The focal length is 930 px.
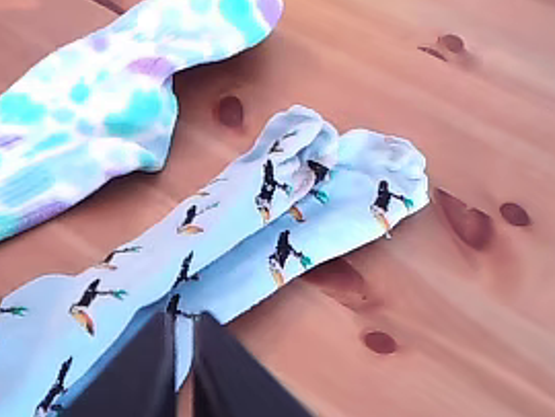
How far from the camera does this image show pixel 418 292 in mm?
433

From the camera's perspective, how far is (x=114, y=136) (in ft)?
1.460

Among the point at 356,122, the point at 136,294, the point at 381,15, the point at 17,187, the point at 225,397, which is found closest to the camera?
the point at 225,397

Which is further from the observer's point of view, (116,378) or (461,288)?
(461,288)

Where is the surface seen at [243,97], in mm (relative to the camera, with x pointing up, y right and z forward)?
(59, -18, 497)

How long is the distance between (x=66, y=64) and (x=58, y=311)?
0.158 m

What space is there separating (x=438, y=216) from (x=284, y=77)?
0.382 ft

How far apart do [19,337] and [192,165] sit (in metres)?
0.143

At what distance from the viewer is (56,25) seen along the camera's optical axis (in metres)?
0.512

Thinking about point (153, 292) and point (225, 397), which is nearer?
point (225, 397)

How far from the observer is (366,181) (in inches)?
17.73

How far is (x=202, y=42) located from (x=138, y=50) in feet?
0.113

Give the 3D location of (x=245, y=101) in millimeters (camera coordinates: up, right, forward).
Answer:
(57, -17, 496)

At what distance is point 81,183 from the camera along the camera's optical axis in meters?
0.428

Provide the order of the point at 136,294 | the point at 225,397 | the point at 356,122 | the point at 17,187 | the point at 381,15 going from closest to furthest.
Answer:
the point at 225,397 < the point at 136,294 < the point at 17,187 < the point at 356,122 < the point at 381,15

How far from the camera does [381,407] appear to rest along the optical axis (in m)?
0.392

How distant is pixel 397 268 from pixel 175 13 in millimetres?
177

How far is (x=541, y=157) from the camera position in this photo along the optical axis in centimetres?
50.3

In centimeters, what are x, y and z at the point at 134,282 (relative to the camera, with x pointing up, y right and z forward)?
(-3.0, -5.7, 37.0)

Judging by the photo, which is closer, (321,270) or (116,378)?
(116,378)

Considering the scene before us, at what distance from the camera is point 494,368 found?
16.29 inches

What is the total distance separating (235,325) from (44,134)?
5.35 inches

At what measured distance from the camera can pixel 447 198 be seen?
47.3 centimetres
